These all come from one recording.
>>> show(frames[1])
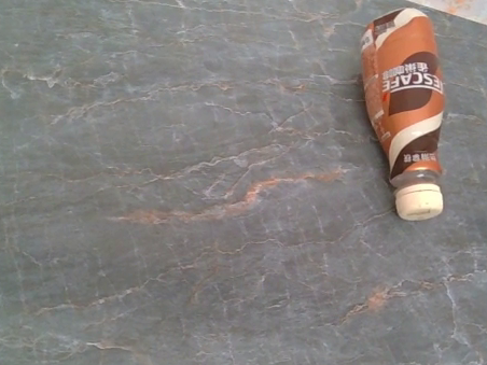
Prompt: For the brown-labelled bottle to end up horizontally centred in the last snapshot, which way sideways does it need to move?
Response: Left

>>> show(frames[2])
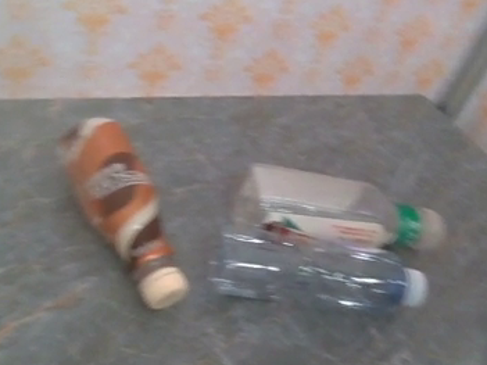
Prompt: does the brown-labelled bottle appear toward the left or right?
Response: Left

